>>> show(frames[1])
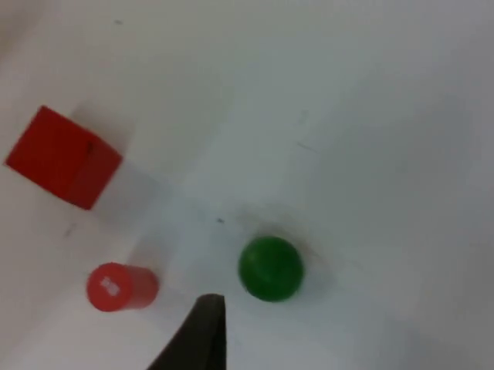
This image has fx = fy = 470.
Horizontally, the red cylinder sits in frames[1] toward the left.
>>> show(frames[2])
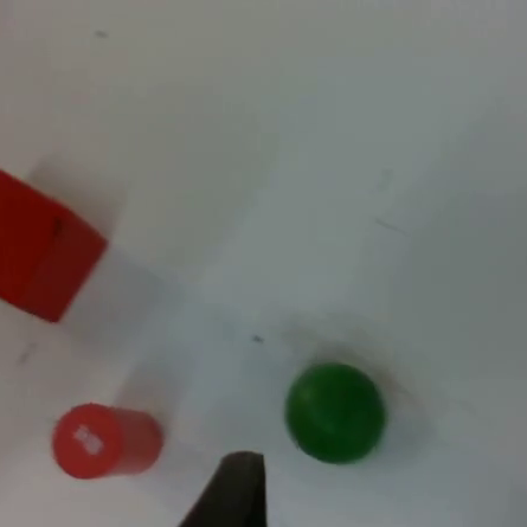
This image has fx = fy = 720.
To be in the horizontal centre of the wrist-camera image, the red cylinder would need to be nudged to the right.
